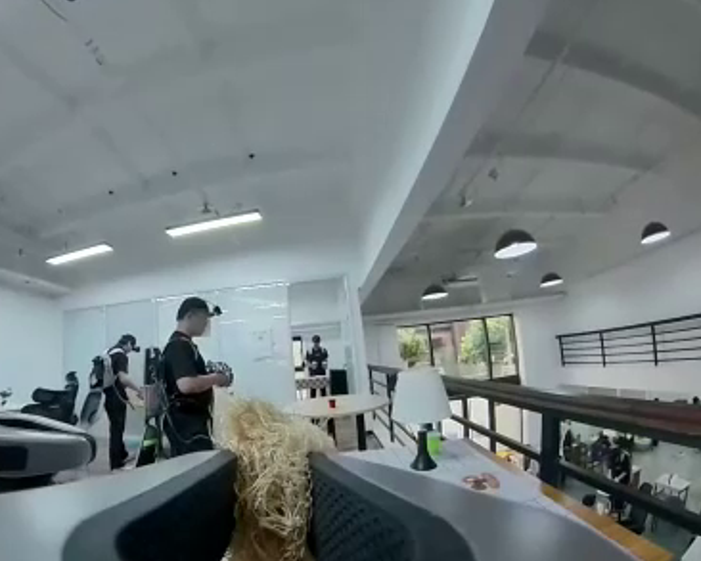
From the lens, the point at <71, 163> is about two hundred fifty centimetres away.
Relative to the camera, the point at <311, 274> sits at a depth of four hundred thirty-one centimetres.
The depth of the point at <462, 217> is five hundred forty-three centimetres.
Comparing the point at <223, 305> and the point at <94, 119>, the smaller distance from the camera belongs to the point at <94, 119>.
The point at <297, 228> sits four hundred forty-nine centimetres from the camera.
The distance from the point at <223, 305> to the point at <311, 274> is one hundred forty-four centimetres.
